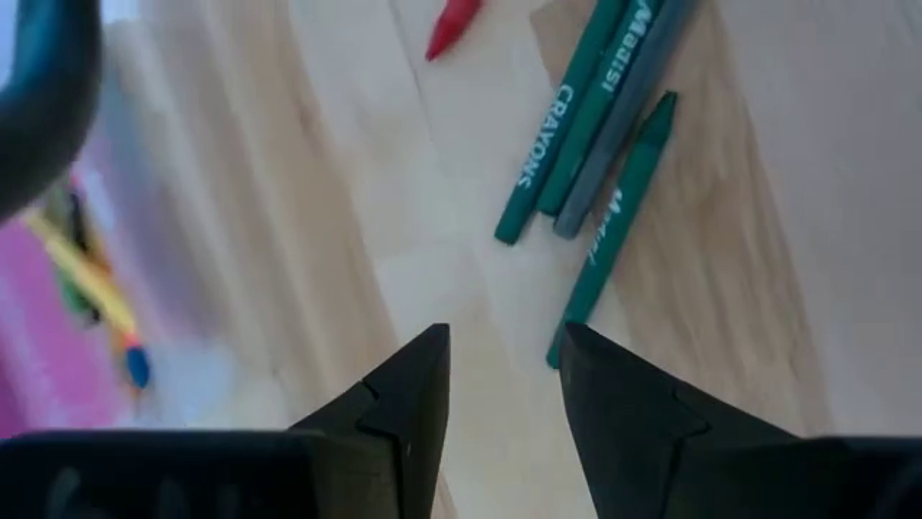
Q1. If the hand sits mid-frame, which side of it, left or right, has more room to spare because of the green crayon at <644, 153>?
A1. left

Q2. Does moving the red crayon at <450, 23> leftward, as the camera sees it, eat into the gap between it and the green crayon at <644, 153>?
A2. no

